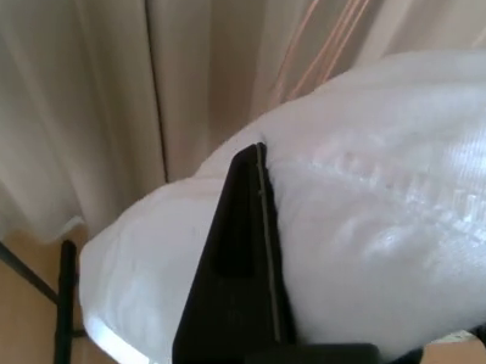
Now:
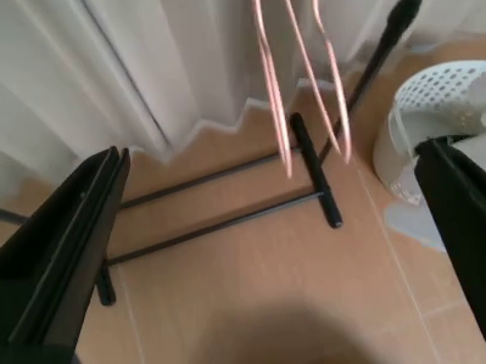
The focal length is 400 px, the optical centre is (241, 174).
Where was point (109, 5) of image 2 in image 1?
[169, 75]
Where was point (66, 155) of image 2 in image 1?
[67, 209]
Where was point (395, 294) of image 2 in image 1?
out of view
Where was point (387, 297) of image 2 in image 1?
out of view
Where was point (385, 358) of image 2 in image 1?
out of view
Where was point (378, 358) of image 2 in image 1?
out of view
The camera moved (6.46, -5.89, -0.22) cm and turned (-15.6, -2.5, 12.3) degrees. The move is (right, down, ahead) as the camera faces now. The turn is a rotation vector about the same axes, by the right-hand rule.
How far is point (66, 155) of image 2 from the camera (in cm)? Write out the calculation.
Same point in image 1: (67, 209)
Lens distortion: small
Without the rotation = (67, 209) rotated by (15.6, 2.5, -12.3) degrees = (87, 135)
Disparity in x = 87 − 66 = 21 px
Pixels from centre = 87 − 241 = -154 px
Depth = (focal length × move right − pixels from centre × move ahead) ÷ disparity = (400 × 6.46 − (-154) × (-0.22)) ÷ 21 = (2584 − 33.88) ÷ 21 = 2550.12 ÷ 21 = 121.4 cm
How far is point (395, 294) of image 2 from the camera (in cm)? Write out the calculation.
Same point in image 1: out of view, so can't triangulate
Depth by eye ≈ 121.8 cm
